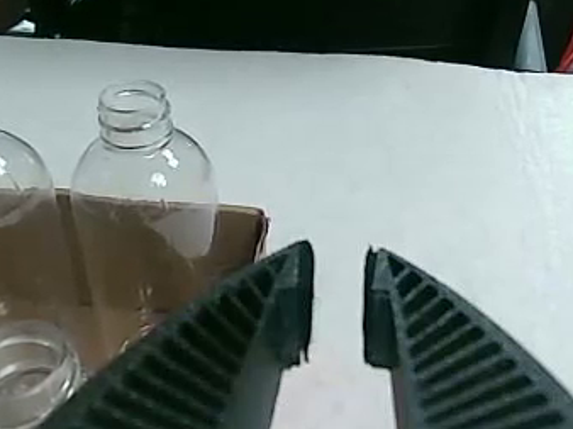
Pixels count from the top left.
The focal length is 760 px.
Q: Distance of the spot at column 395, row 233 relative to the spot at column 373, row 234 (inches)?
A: 0.4 in
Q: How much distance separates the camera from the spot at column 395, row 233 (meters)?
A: 0.346 m
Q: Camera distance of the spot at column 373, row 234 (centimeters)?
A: 34.5 cm
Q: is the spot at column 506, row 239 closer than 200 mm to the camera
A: No
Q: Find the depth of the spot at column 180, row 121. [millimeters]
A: 420 mm
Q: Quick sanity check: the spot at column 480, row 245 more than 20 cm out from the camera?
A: Yes
